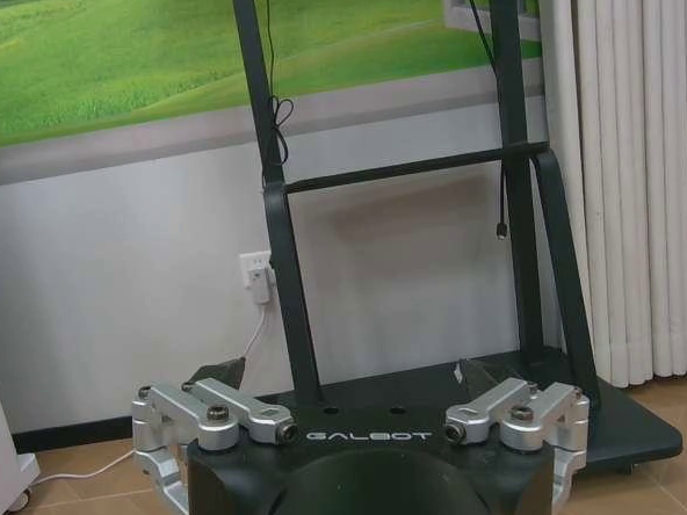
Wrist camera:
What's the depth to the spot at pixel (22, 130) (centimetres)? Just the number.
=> 103.3
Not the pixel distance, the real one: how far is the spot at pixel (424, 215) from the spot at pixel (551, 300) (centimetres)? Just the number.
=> 37.2
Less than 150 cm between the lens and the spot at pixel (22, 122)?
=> Yes.
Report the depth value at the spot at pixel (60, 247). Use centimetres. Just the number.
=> 108.6
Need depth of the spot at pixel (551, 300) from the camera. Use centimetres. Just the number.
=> 110.6
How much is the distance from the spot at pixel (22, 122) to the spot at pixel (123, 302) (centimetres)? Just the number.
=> 47.7
